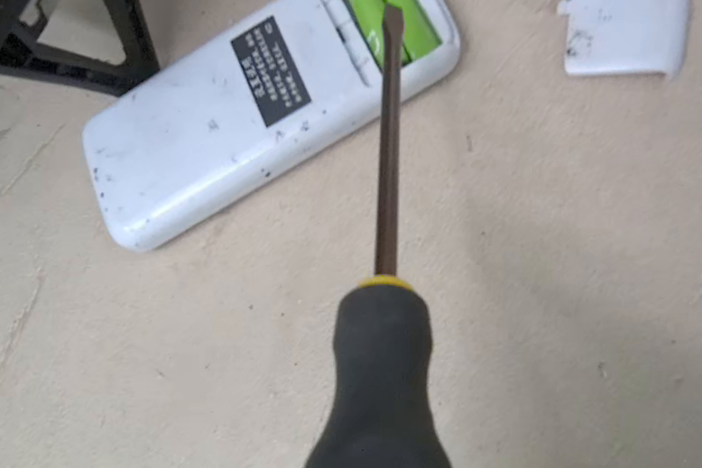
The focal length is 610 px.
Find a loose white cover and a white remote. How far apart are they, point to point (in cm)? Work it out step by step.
Loose white cover: pixel (629, 4), depth ≈ 19.4 cm
White remote: pixel (254, 110), depth ≈ 20.3 cm
Offset across the image ≈ 12.4 cm
Depth offset = 20.3 − 19.4 = 0.9 cm
Distance = √(offset across the image² + depth offset²) = √(12.4² + 0.9²) = 12.4 cm
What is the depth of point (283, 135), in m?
0.199
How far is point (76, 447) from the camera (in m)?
0.209
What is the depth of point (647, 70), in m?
0.189
